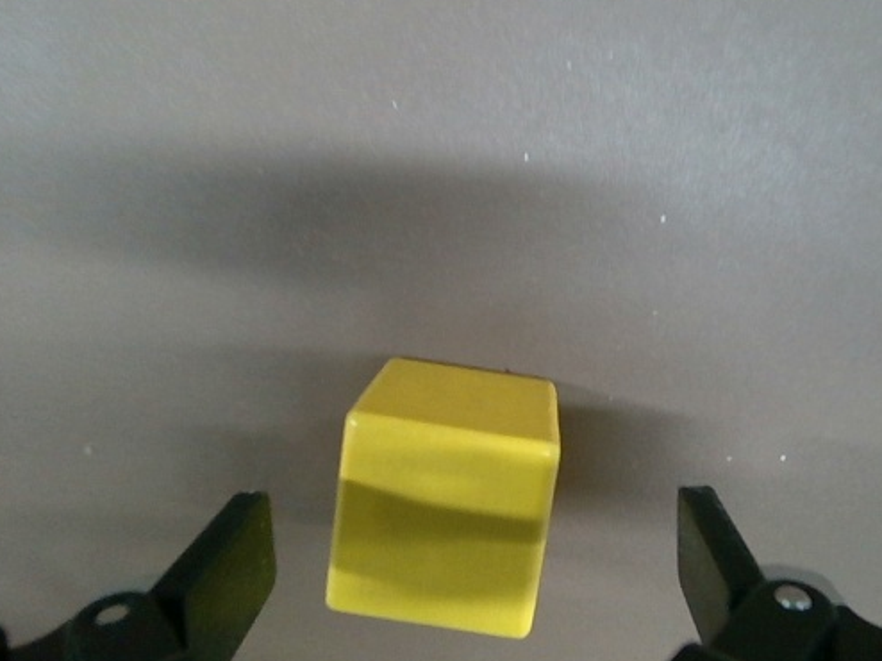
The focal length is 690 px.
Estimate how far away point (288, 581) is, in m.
0.220
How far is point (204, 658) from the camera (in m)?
0.117
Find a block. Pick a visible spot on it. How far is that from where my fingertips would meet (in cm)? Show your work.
Where the fingertips would meet: at (476, 513), depth ≈ 16.4 cm
Block: at (449, 502), depth ≈ 16.2 cm
Forward = object depth − fingertip depth = 16.2 − 16.4 = -0.2 cm
Right of the fingertips ≈ -0.6 cm
Down from the fingertips ≈ -0.3 cm
Straight-line distance = √(forward² + right² + down²) = √((-0.2)² + (-0.6)² + (-0.3)²) = 0.7 cm
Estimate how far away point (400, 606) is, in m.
0.165
